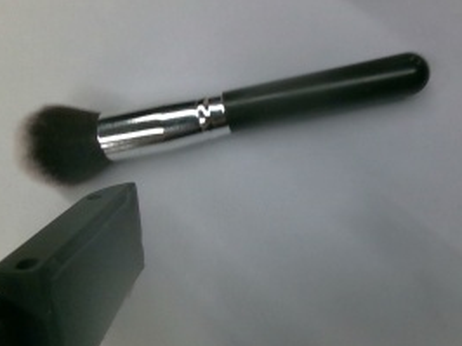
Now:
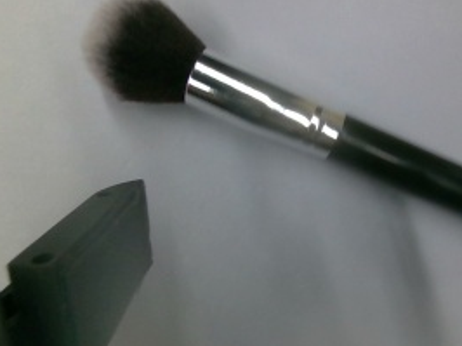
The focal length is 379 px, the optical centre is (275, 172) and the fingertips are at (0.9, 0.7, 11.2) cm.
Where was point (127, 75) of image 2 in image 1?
[56, 165]
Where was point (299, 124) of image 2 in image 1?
[191, 117]
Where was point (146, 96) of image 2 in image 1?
[82, 174]
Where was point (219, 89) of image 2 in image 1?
[123, 132]
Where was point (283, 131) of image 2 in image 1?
[188, 133]
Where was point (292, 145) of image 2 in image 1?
[201, 138]
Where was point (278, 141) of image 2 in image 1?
[191, 143]
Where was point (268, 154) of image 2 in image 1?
[196, 162]
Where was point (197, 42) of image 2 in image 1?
[91, 115]
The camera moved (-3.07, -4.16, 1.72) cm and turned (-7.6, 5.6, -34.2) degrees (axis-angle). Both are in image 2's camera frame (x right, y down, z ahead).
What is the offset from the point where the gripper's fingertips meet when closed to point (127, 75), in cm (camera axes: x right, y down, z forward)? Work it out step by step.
In image 1: (56, 165)
Lens distortion: small
Corrected for the turn = (56, 165) rotated by (7.6, -5.6, 34.2) degrees = (59, -31)
Shift in y = -31 - 75 = -106 px
Pixels from centre = -31 - 172 = -203 px
Depth = (focal length · move down - pixels from centre · move ahead) / shift = (379 · (-4.16) - (-203) · 1.72) / (-106) = (-1576.64 - (-349.16)) / (-106) = -1227.48 / (-106) = 11.6 cm
Right of the camera = (x - centre x) · depth / focal length = (127 - 275) · 11.6 / 379 = -4.5 cm
Down from the camera = (y - centre y) · depth / focal length = (75 - 172) · 11.6 / 379 = -3.0 cm
From the fingertips = (right, down, depth) - fingertips = (-4.5, -3.0, 11.6) - (0.9, 0.7, 11.2) = (-5.4, -3.7, 0.4) cm
Would closing now pinch that exact spot? no
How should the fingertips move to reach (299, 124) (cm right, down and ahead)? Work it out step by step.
In image 1: (191, 117)
Lens distortion: small
Corrected for the turn = (191, 117) rotated by (7.6, -5.6, 34.2) degrees = (213, 14)
Shift in y = 14 - 124 = -110 px
Pixels from centre = 14 - 172 = -158 px
Depth = (focal length · move down - pixels from centre · move ahead) / shift = (379 · (-4.16) - (-158) · 1.72) / (-110) = (-1576.64 - (-271.76)) / (-110) = -1304.88 / (-110) = 11.9 cm
Right of the camera = (x - centre x) · depth / focal length = (299 - 275) · 11.9 / 379 = 0.8 cm
Down from the camera = (y - centre y) · depth / focal length = (124 - 172) · 11.9 / 379 = -1.5 cm
From the fingertips = (right, down, depth) - fingertips = (0.8, -1.5, 11.9) - (0.9, 0.7, 11.2) = (-0.1, -2.2, 0.7) cm
Would closing now pinch that exact spot? no
